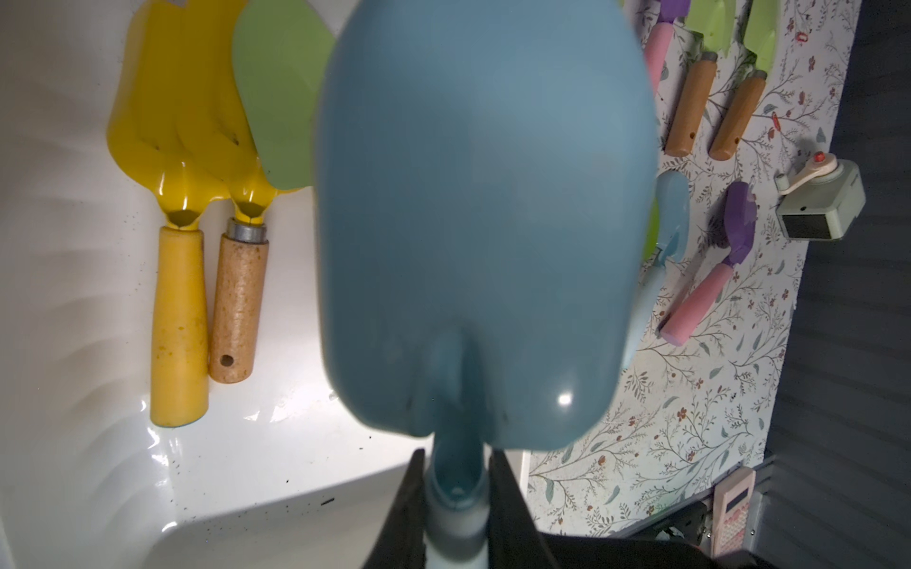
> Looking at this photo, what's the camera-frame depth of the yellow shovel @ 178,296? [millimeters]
155 millimeters
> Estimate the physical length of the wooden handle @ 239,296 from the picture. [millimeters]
75 millimeters
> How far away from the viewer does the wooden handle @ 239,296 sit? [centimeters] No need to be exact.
17 centimeters
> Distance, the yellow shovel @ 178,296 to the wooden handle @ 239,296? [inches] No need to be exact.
1 inch
